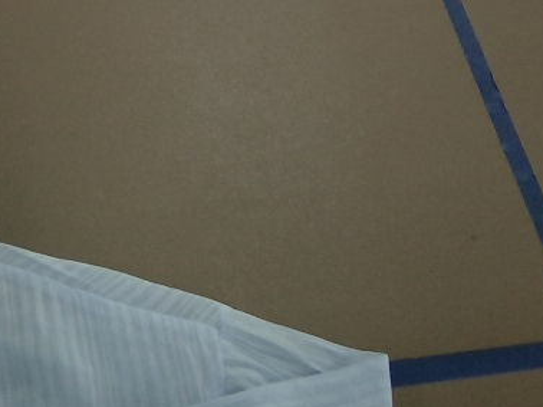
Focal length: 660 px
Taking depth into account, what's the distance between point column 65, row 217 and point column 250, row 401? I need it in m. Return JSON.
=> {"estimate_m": 0.11}
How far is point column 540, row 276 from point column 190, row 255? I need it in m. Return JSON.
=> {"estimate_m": 0.15}
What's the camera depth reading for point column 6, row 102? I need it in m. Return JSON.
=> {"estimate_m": 0.30}
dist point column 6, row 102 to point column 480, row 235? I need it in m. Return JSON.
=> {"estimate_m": 0.22}
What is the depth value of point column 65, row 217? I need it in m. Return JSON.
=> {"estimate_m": 0.28}
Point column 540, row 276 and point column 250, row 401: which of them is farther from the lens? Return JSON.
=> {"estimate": "point column 540, row 276"}
